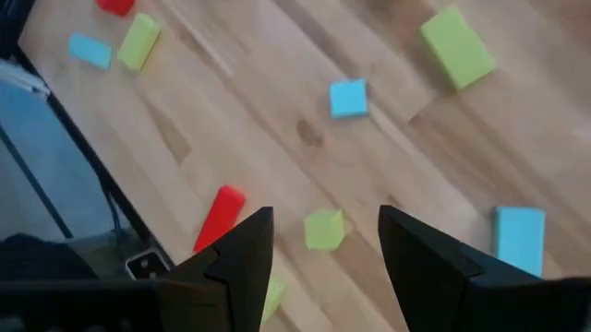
The depth of the red bar at (x=219, y=219) exceeds that of the surface at (x=542, y=216) by 10.7 cm.
The depth of the surface at (x=298, y=228) exceeds that of the yellow-green cube at (x=322, y=229) by 4.4 cm.
The depth of the surface at (x=180, y=94) exceeds that of the surface at (x=548, y=107) by 12.8 cm.
The surface at (x=367, y=69) lies at roughly 27.5 cm from the camera.
From where the picture was taken, the surface at (x=446, y=118) is about 25.5 cm away.
Looking through the camera, the surface at (x=474, y=27) is about 24.1 cm away.
The distance from the red bar at (x=219, y=219) to the surface at (x=474, y=27) is 30.2 cm.
The distance of the yellow-green cube at (x=322, y=229) from the surface at (x=180, y=94) is about 23.3 cm.
